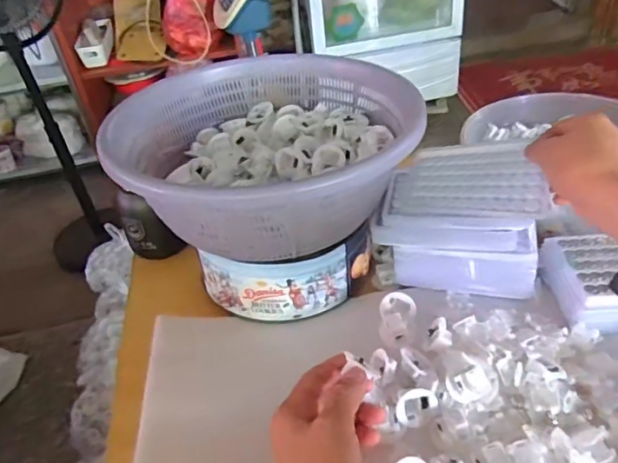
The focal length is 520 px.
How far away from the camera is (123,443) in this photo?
0.425 metres

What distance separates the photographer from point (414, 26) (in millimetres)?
2056

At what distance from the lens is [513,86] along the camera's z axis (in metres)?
2.287

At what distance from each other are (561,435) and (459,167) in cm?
25.0

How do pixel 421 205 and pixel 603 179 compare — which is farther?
pixel 421 205

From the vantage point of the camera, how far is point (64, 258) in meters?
1.627

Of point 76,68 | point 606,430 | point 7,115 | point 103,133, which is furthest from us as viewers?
point 7,115

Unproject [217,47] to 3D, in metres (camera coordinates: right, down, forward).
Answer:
(-0.318, -0.643, 1.801)

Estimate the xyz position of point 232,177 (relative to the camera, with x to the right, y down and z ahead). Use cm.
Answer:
(-8.1, -5.8, 55.4)

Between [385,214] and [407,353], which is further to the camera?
[385,214]

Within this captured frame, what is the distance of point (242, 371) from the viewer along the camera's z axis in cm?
48.0

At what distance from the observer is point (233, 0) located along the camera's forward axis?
1.549 meters

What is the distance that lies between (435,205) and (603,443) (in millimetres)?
226

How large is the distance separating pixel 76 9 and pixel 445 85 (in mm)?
1490

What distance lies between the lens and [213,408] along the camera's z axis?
17.61 inches

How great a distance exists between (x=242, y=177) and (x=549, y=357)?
0.343 m

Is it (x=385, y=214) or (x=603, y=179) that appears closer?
(x=603, y=179)

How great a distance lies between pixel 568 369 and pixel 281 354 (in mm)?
251

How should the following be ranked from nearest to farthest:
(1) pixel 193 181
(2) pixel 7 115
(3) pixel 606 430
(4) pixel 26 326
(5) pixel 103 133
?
(3) pixel 606 430 < (5) pixel 103 133 < (1) pixel 193 181 < (4) pixel 26 326 < (2) pixel 7 115

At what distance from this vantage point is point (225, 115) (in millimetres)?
597

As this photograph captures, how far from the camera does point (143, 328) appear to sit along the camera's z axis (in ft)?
1.697

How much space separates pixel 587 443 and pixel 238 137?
423mm

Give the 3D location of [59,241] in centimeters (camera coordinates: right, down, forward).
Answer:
(-77.6, 2.9, 162.6)
